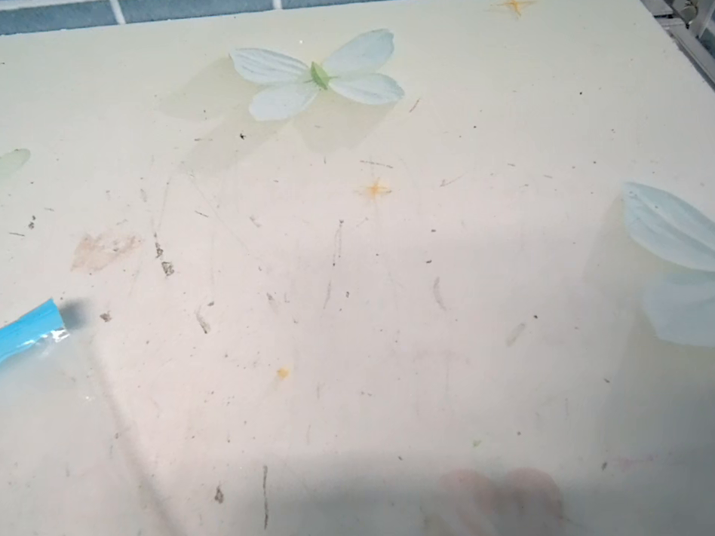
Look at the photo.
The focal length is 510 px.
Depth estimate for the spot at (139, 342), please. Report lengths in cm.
Looks like 19.7 cm.
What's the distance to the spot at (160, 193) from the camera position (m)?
About 0.254 m from the camera.
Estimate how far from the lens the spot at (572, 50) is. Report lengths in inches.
Its depth is about 12.9 in.
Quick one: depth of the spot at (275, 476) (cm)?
Estimated at 16.1 cm.
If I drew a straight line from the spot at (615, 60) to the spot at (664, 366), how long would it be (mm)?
Approximately 200 mm.
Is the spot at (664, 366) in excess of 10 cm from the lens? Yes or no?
yes
